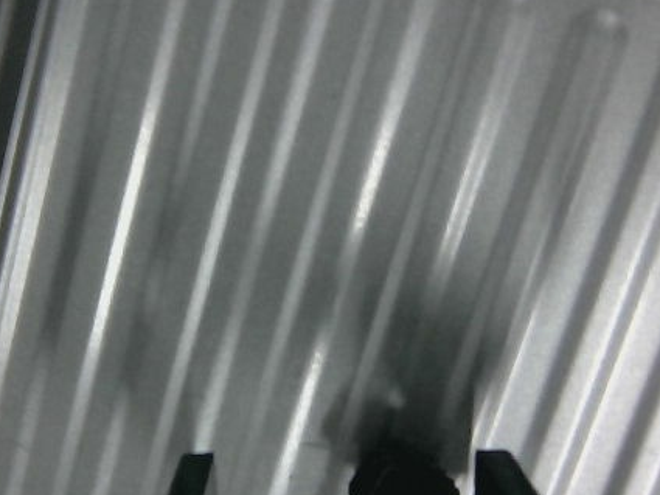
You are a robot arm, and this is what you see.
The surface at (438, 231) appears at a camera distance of 6.1 in.
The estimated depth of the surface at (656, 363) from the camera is 6.3 in.
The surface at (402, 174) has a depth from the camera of 6.0 in.
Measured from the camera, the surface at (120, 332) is 6.4 in away.
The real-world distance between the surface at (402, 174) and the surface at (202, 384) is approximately 2.6 in.
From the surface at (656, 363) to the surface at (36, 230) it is 5.4 in.
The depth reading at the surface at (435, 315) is 6.2 in.
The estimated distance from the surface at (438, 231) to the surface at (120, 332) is 2.9 in.
